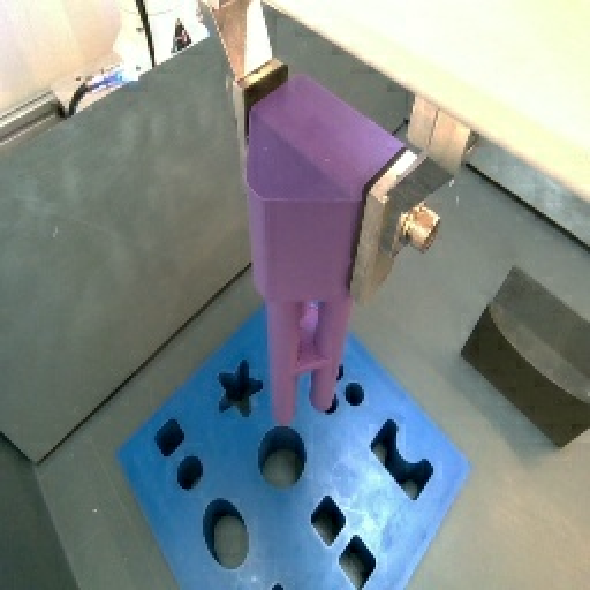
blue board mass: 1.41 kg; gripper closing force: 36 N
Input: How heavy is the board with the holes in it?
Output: The blue board has a mass of 1.41 kg.
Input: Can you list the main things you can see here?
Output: Gripper jaws, purple pronged piece, blue board with holes, dark curved block, grey panels
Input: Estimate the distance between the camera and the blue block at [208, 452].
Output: Roughly 32.4 cm.
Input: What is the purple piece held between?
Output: The purple piece is held between the two metal jaws of the gripper.
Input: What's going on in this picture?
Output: A gripper is holding a purple piece with two prongs above a blue board that has holes of various shapes cut into it.
